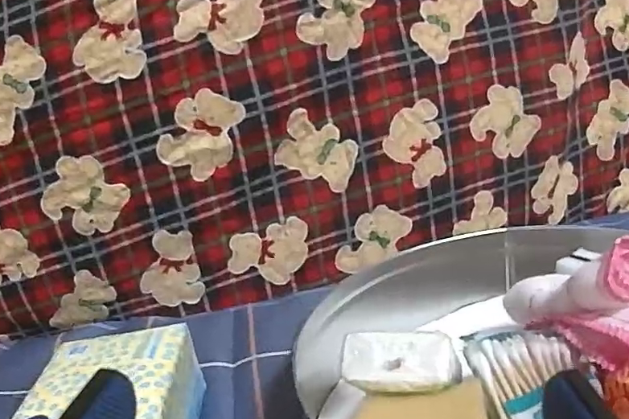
Suppose you stand behind the camera facing the same way. Which shoulder, left or right, is the tissue pack farther from?
1) right
2) left
=> 1
Turning the photo upside down by spinning it 180 degrees, on which side would the tissue pack appear, left or right?
1) left
2) right
=> 2
